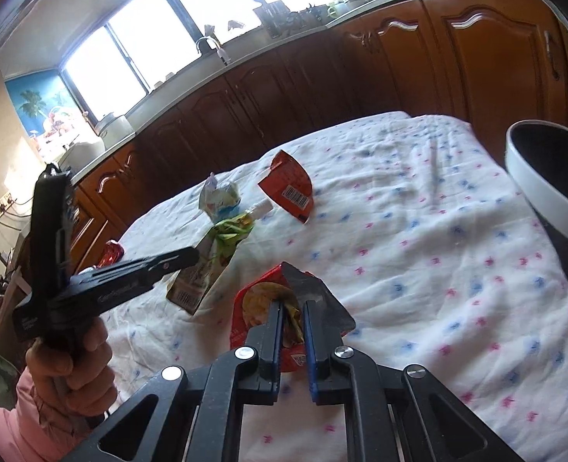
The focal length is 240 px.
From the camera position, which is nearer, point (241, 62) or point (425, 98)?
point (425, 98)

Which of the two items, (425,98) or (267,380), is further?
(425,98)

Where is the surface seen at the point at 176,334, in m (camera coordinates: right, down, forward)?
(-0.115, 0.107, 0.216)

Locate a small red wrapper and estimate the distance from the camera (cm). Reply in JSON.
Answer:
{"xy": [113, 252], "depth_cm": 47.4}

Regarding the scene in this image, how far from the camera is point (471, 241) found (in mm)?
139

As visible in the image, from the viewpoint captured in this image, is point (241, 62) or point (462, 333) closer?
point (462, 333)

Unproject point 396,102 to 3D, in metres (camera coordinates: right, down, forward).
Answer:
(0.540, -0.639, 0.952)

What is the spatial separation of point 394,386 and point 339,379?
19 mm

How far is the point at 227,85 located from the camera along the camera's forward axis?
123.1 centimetres

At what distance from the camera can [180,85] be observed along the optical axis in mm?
1616

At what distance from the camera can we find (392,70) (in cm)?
79.5

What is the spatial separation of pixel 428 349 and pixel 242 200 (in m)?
0.309

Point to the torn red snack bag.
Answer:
(262, 308)

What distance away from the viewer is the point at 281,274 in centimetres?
12.3

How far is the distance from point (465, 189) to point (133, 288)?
0.279 m

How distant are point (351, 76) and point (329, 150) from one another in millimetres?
1275

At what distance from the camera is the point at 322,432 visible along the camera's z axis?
9.4cm

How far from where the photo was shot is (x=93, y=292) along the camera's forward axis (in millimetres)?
110

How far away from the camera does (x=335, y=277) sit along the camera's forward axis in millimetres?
182
